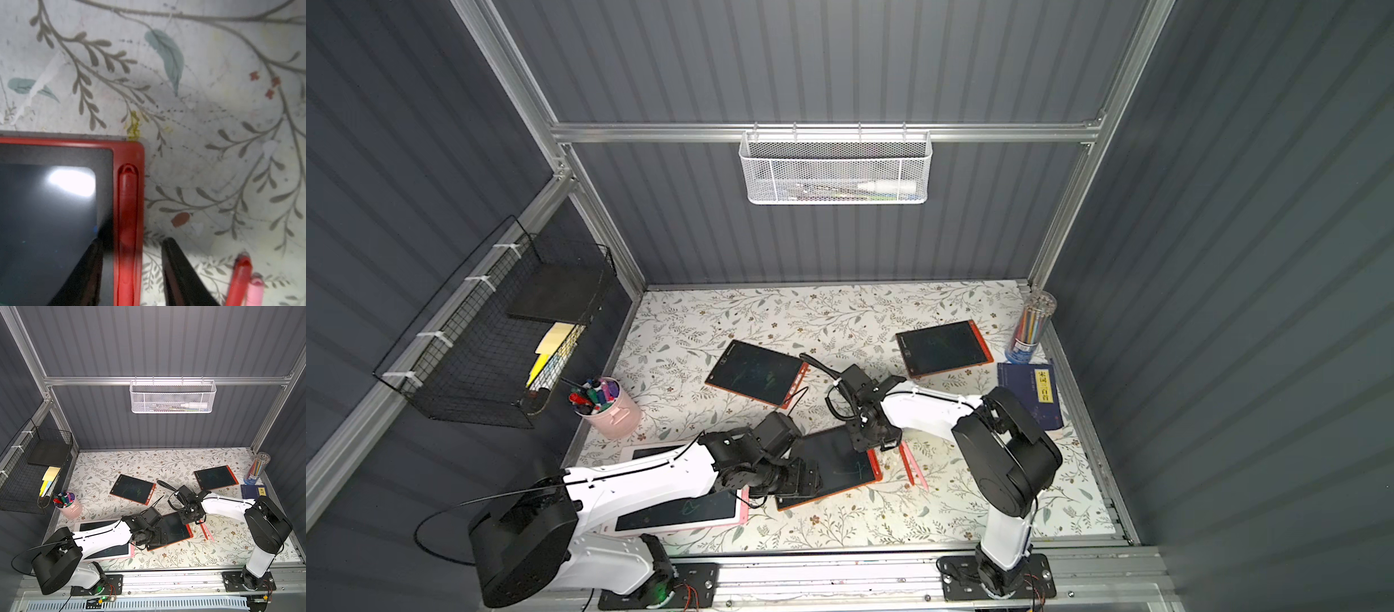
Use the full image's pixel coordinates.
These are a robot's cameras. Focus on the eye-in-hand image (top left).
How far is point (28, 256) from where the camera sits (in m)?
0.095

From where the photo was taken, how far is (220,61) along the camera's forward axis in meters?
0.077

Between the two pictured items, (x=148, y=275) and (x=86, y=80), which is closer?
(x=86, y=80)

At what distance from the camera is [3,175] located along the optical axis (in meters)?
0.081

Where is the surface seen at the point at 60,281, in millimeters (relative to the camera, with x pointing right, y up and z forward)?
(-57, -73, 101)

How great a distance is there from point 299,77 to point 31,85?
0.393ft

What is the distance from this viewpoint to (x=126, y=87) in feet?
0.252

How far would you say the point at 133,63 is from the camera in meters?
0.074

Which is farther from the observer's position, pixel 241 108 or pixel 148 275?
pixel 148 275

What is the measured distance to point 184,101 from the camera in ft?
0.263

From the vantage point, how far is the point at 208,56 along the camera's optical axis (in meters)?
0.076

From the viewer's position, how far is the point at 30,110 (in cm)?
7.7

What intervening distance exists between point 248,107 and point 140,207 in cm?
6.8

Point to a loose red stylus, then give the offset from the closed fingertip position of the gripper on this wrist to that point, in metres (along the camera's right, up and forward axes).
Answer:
(239, 280), offset (0.059, -0.020, 0.011)

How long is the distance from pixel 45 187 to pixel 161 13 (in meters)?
0.093

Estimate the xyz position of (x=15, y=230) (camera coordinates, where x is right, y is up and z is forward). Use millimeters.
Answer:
(-79, -41, 90)

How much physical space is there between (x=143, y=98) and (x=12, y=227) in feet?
0.321
